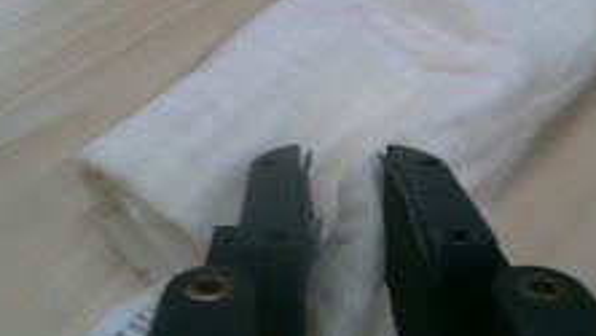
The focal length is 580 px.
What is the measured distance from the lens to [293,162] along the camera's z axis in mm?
98

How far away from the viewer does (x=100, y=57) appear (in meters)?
0.146

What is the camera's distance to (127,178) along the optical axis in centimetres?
10.3

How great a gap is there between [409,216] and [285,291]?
0.022 metres

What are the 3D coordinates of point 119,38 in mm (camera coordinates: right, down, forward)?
(-47, -34, 150)

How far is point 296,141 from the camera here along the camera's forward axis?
0.120 meters

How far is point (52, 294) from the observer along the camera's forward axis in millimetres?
111

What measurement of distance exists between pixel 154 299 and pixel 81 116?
0.057 metres

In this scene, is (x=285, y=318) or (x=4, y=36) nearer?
(x=285, y=318)

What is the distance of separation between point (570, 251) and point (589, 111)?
1.93 inches

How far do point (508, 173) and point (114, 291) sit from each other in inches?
3.73

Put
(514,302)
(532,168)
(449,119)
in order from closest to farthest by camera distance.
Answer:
(514,302) < (449,119) < (532,168)

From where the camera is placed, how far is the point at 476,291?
74 millimetres

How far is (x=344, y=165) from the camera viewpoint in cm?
11.6

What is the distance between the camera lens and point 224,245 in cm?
8.2

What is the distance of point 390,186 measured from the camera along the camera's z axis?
95 mm

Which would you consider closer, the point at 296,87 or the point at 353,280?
the point at 353,280

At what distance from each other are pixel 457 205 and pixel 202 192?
0.148 ft

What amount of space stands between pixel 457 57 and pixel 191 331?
0.361 feet

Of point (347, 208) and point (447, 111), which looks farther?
point (447, 111)

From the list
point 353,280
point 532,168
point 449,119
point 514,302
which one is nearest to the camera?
point 514,302

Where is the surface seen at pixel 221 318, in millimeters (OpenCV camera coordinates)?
(-9, 17, 65)

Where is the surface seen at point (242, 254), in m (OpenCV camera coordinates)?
(-0.007, 0.011, 0.076)
